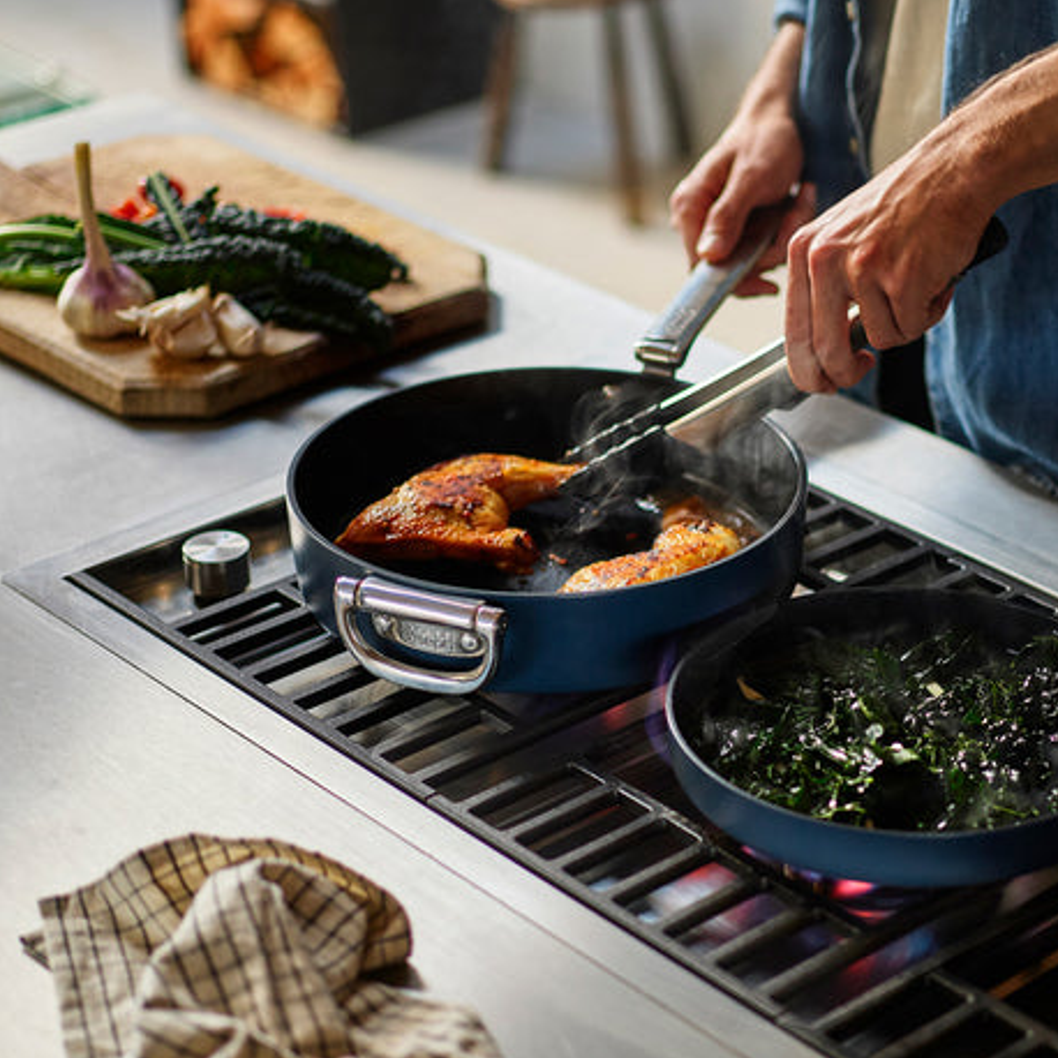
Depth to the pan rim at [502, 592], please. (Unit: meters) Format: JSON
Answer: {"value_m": 1.43}
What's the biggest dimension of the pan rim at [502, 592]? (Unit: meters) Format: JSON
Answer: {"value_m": 0.28}
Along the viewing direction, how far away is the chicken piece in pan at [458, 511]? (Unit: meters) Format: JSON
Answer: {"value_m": 1.53}
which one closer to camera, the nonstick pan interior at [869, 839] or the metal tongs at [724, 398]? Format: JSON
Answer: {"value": "nonstick pan interior"}
